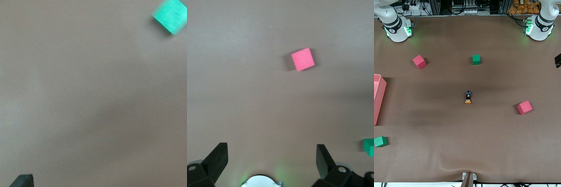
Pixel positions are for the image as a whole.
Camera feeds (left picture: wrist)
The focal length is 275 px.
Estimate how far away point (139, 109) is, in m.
0.535
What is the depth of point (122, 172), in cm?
55.5
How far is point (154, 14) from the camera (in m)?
0.467
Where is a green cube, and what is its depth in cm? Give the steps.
Position in the image: (172, 14)
Endpoints: (161, 4), (184, 26)
Apparent size = √((184 - 161)² + (26 - 4)²) = 32 px
True size ≈ 5.4 cm
Depth = focal length × true size / apparent size = 275 × 5.4 / 32 = 46.4 cm
